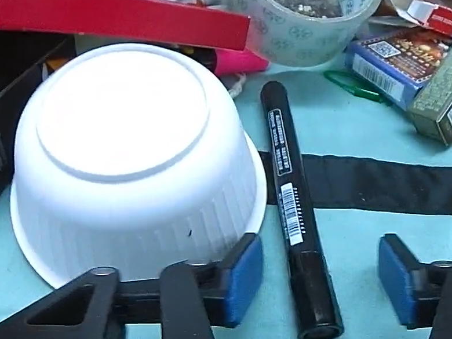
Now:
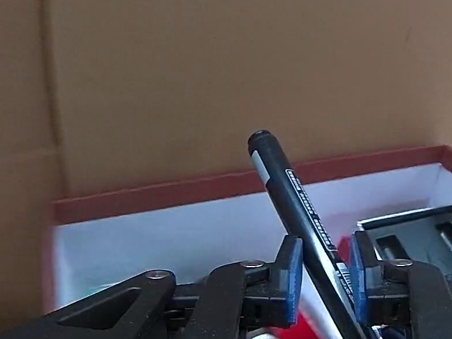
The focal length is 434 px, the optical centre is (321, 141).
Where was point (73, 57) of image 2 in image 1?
out of view
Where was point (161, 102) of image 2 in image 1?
out of view
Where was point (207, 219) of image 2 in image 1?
out of view
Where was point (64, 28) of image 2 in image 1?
out of view
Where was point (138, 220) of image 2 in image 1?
out of view
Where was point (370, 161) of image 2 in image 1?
out of view
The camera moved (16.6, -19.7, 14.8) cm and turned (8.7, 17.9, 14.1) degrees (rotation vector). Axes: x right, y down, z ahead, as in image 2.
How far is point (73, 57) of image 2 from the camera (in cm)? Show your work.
In image 1: out of view, so can't triangulate
Depth ≈ 18.0 cm
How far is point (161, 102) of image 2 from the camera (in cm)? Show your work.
In image 1: out of view, so can't triangulate
Depth ≈ 21.5 cm
